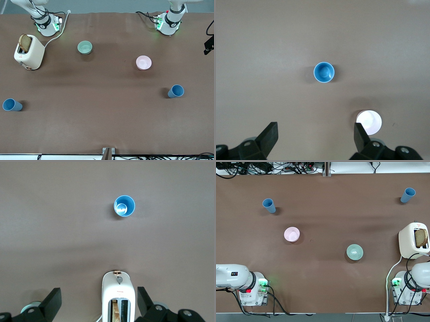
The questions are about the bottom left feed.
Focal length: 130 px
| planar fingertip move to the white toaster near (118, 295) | Right 5.8 cm / down 19.0 cm. |
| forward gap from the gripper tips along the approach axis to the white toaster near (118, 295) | 32.7 cm. |
